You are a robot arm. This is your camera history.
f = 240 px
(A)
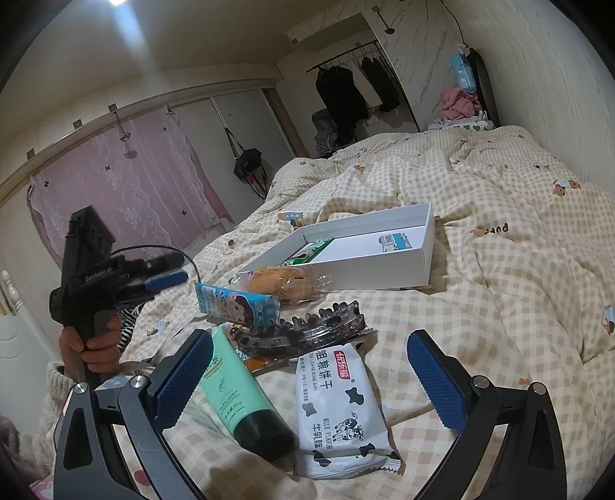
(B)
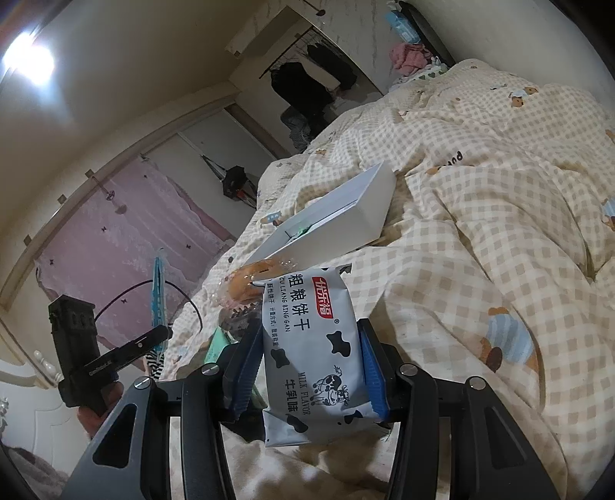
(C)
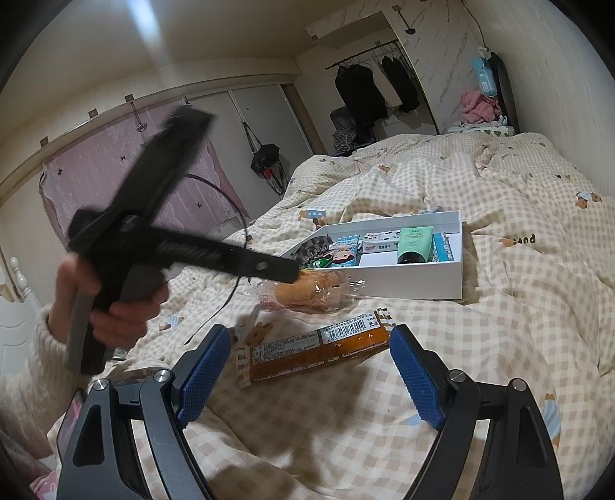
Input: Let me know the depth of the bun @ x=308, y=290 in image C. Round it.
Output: 22 centimetres
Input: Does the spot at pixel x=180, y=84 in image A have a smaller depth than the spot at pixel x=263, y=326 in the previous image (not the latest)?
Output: nope
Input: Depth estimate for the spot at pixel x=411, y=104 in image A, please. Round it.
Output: 160 centimetres
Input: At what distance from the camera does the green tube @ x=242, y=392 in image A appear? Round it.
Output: 14 centimetres
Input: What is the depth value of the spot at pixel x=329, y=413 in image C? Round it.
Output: 13 centimetres
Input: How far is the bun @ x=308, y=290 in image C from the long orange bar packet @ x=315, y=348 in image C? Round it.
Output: 6 centimetres
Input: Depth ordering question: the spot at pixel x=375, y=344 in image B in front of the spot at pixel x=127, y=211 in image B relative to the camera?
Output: yep
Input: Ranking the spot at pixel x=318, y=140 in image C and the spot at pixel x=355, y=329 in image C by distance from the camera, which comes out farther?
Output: the spot at pixel x=318, y=140 in image C
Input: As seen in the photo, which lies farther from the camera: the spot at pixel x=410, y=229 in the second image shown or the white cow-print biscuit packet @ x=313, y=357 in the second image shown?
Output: the spot at pixel x=410, y=229 in the second image shown
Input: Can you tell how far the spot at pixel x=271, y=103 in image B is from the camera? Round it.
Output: 243 centimetres
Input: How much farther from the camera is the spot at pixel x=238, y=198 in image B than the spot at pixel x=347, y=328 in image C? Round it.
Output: 199 centimetres
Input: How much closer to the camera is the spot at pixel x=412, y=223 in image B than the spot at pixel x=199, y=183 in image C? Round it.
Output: 144 centimetres
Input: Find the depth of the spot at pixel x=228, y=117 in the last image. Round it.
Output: 182 centimetres
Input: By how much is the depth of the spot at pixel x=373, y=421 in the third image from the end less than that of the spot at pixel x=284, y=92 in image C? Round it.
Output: 225 centimetres
